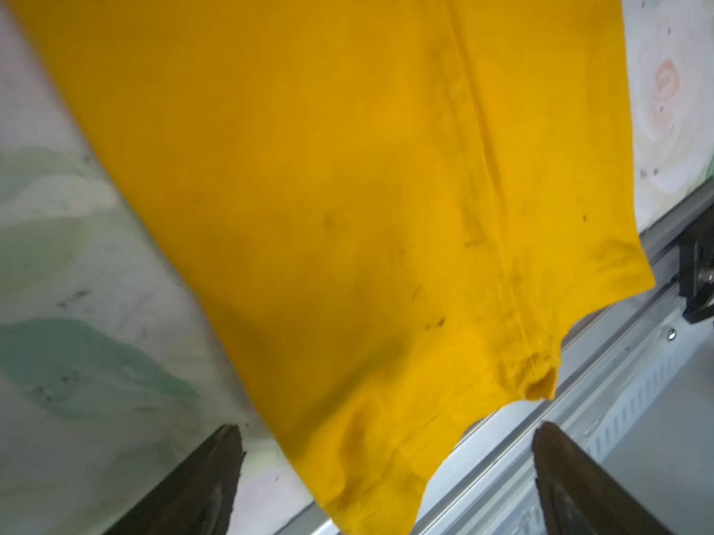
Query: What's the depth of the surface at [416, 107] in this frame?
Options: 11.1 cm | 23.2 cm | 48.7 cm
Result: 11.1 cm
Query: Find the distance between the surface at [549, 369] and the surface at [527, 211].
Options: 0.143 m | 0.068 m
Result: 0.068 m
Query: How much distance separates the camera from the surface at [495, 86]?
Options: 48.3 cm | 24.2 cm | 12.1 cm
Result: 12.1 cm
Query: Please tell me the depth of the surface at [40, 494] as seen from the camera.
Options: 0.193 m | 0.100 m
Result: 0.100 m
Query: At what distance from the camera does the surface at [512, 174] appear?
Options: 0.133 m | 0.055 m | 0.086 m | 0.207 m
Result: 0.133 m
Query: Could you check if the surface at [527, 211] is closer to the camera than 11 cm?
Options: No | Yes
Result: No
